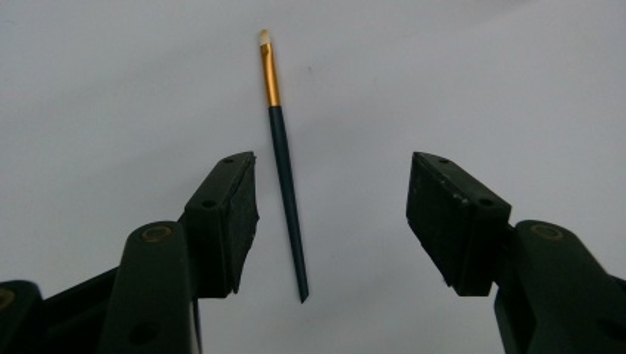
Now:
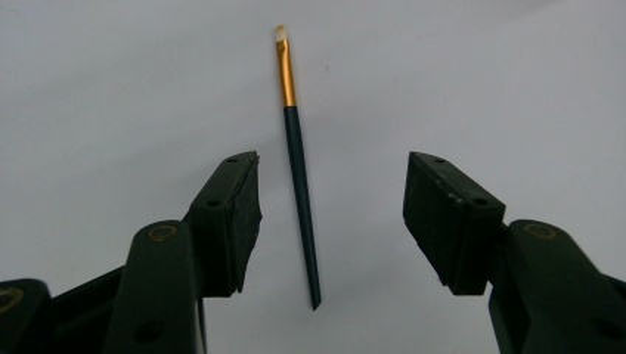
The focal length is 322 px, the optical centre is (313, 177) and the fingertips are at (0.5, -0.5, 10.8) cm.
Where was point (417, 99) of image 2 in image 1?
[401, 99]
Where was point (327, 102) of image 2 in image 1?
[312, 103]
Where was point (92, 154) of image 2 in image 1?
[89, 159]
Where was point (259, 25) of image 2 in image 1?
[245, 32]
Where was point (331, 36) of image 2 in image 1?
[312, 39]
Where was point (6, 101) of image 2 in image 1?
[7, 109]
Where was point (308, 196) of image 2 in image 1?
[295, 197]
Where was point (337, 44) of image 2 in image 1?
[318, 47]
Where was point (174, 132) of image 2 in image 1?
[168, 136]
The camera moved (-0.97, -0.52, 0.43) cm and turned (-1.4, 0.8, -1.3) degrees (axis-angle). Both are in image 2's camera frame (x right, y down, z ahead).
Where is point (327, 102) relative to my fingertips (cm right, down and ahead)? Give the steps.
In image 1: (312, 103)
Lens distortion: small
With the camera's turn undone = (312, 103) rotated by (1.4, -0.8, 1.3) degrees = (309, 95)
Parallax in x = 309 - 327 = -18 px
Pixels from centre = 309 - 313 = -4 px
Depth = (focal length * move right - pixels from centre * move ahead) / parallax = (322 * (-0.97) - (-4) * 0.43) / (-18) = (-312.34 - (-1.72)) / (-18) = -310.62 / (-18) = 17.3 cm
Right of the camera = (x - centre x) * depth / focal length = (327 - 313) * 17.3 / 322 = 0.8 cm
Down from the camera = (y - centre y) * depth / focal length = (102 - 177) * 17.3 / 322 = -4.0 cm
Offset = (right, down, depth) - fingertips = (0.8, -4.0, 17.3) - (0.5, -0.5, 10.8) = (0.3, -3.5, 6.5) cm
Between the fingers? no
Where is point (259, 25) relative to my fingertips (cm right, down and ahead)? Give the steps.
In image 1: (245, 32)
Lens distortion: small
With the camera's turn undone = (245, 32) rotated by (1.4, -0.8, 1.3) degrees = (243, 20)
Parallax in x = 243 - 259 = -16 px
Pixels from centre = 243 - 313 = -70 px
Depth = (focal length * move right - pixels from centre * move ahead) / parallax = (322 * (-0.97) - (-70) * 0.43) / (-16) = (-312.34 - (-30.1)) / (-16) = -282.24 / (-16) = 17.6 cm
Right of the camera = (x - centre x) * depth / focal length = (259 - 313) * 17.6 / 322 = -3.0 cm
Down from the camera = (y - centre y) * depth / focal length = (25 - 177) * 17.6 / 322 = -8.3 cm
Offset = (right, down, depth) - fingertips = (-3.0, -8.3, 17.6) - (0.5, -0.5, 10.8) = (-3.5, -7.8, 6.8) cm
Between the fingers? no
